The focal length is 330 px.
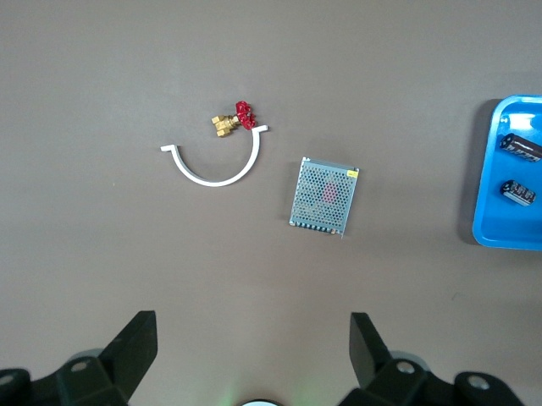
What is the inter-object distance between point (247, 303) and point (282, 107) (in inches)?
15.37

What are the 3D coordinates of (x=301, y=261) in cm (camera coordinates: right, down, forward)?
(5.4, 10.8, 64.6)

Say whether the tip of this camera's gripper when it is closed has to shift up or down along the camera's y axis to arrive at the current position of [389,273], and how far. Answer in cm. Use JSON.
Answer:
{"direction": "down", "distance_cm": 6.9}

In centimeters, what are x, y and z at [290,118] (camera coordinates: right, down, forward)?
(3.1, -16.0, 59.8)

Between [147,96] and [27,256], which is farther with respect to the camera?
[27,256]

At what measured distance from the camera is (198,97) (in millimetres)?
602

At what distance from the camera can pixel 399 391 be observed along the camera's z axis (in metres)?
0.092

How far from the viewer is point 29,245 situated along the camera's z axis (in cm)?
67.6

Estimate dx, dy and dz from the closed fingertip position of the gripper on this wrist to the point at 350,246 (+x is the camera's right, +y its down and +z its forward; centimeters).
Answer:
(15.8, 1.5, 47.0)

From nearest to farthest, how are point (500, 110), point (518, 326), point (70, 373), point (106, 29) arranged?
point (70, 373) → point (500, 110) → point (106, 29) → point (518, 326)

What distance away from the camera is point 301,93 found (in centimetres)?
58.9

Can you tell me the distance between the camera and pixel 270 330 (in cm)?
67.8

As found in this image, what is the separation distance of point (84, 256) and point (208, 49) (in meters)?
0.482

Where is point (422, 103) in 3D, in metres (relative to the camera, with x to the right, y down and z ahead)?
(0.263, -0.183, 0.579)

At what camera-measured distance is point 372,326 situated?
135 mm

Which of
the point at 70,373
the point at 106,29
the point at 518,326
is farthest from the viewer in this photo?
the point at 518,326

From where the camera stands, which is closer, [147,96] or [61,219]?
[147,96]

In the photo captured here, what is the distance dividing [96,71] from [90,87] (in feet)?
0.104

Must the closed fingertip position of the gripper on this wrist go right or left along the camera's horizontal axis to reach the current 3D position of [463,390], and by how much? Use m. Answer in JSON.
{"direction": "right", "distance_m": 0.065}

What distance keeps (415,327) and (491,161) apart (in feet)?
1.144

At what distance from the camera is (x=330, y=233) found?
0.632m

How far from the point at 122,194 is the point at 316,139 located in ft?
1.283

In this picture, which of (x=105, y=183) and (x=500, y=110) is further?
(x=105, y=183)

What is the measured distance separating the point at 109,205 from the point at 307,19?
51.1cm

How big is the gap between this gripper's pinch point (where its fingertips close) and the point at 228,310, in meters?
0.540

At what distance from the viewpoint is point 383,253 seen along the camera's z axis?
633 mm

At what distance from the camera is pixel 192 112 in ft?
1.992
